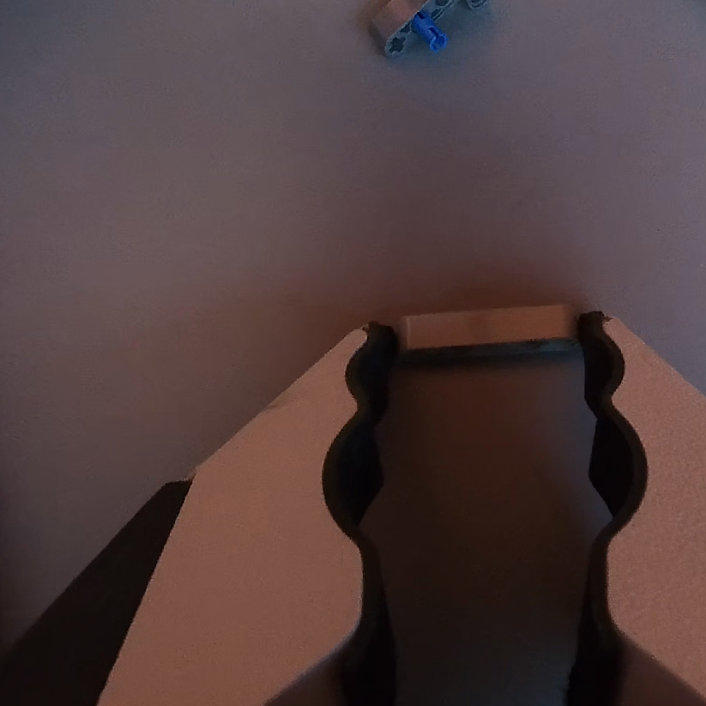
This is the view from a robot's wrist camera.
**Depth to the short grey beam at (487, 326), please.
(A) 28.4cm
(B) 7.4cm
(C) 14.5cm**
C

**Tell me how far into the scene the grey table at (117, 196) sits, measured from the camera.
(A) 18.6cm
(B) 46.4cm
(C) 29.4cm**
A

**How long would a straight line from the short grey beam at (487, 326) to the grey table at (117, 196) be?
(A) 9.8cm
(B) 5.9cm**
A

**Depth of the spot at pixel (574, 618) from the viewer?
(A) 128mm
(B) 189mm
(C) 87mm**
A

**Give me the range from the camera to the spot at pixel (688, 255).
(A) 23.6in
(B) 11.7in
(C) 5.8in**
C

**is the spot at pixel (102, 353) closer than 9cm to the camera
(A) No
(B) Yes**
A

